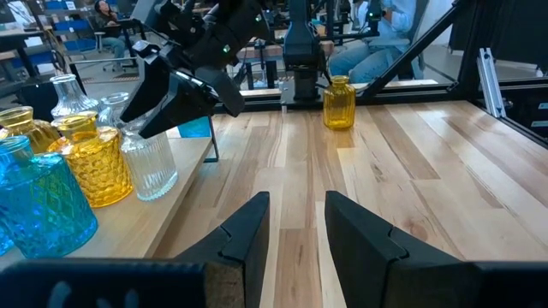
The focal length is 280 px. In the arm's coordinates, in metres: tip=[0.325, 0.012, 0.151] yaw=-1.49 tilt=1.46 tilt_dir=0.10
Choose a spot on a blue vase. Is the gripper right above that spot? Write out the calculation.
Blue vase: at (48, 221)
Spot straight below the gripper: below the picture
Error right in the picture ≈ -0.221 m
Error up in the picture ≈ 0.101 m
Picture right, in the arm's axes = (cos(yaw), sin(yaw)) = (cos(-1.49), sin(-1.49)) = (0.081, -0.997)
Picture up, in the arm's axes = (-sin(yaw), cos(yaw)) = (0.997, 0.081)
Move = error right · picture right + error up · picture up = -0.221 · (0.081, -0.997) + 0.101 · (0.997, 0.081) = (0.083, 0.229) m
New position = tip + move = (0.325, 0.012) + (0.083, 0.229) = (0.408, 0.241) m
Length of the move = √(0.083² + 0.229²) = 0.244 m
Lined up (within 0.02 m)? 0.244 ≥ 0.02, so no
